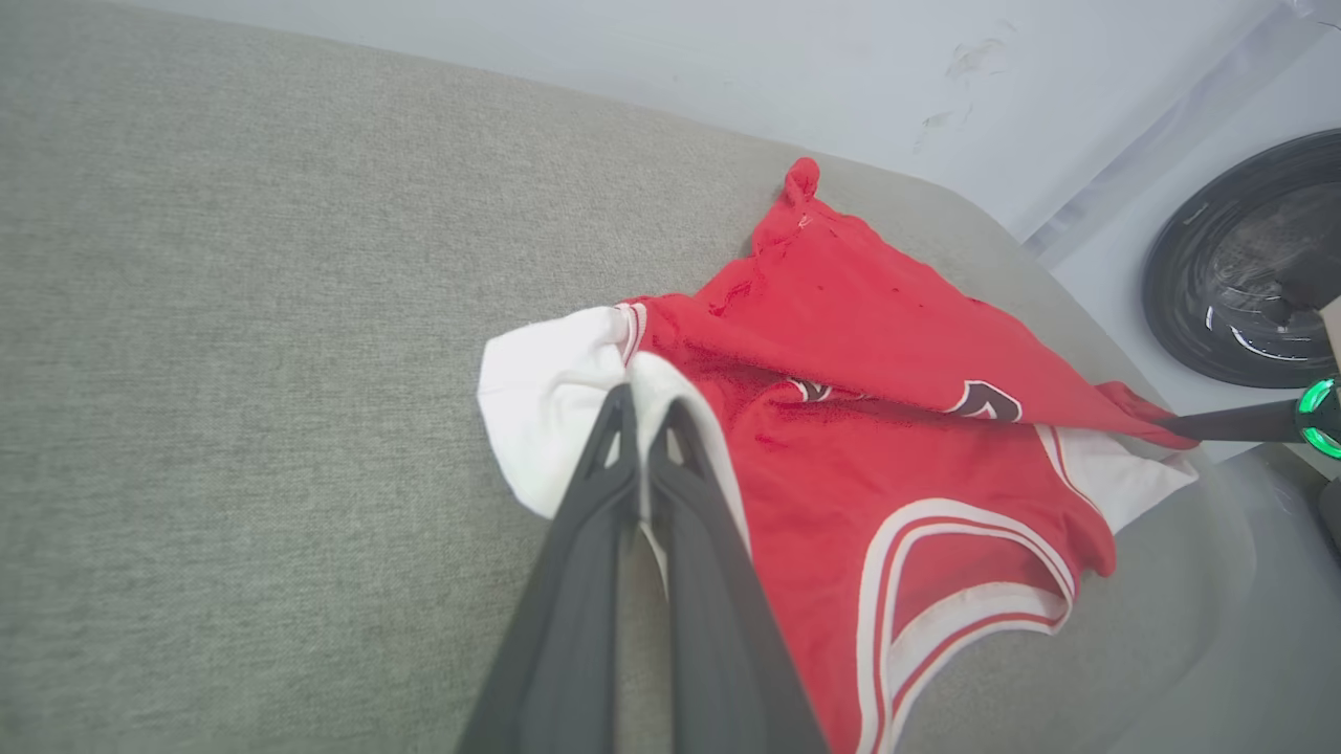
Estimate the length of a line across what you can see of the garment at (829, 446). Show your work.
Actual size ~ 26.2 cm
Edge pixels: (645, 298), (1056, 628)
Size in pixels = sqrt((1056 - 645)**2 + (628 - 298)**2) = 527 px
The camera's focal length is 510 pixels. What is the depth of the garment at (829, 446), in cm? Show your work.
Distance = focal length * actual size / size in pixels = 510 * 26.2 / 527 = 25.4 cm
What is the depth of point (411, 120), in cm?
28.3
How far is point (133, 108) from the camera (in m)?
0.21
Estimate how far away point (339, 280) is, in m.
0.20
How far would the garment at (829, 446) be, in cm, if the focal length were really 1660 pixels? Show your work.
Distance = focal length * actual size / size in pixels = 1660 * 26.2 / 527 = 82.5 cm
